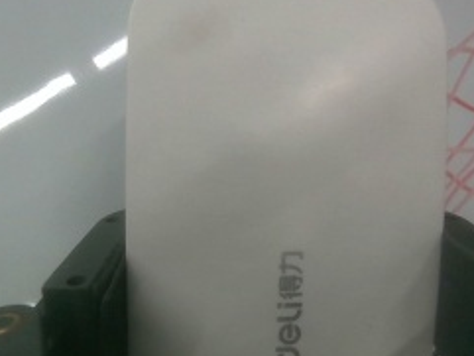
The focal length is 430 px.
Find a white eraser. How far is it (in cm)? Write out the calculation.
Pixel: (286, 217)
Opposite edges: (126, 208), (443, 208)
Size in the image = 443 - 126 = 317 px
Physical size: about 6.2 cm
Depth = focal length * physical size / size in the image = 430 * 6.2 / 317 = 8.4 cm
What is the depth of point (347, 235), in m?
0.082
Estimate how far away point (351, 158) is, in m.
0.081
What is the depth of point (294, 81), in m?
0.079
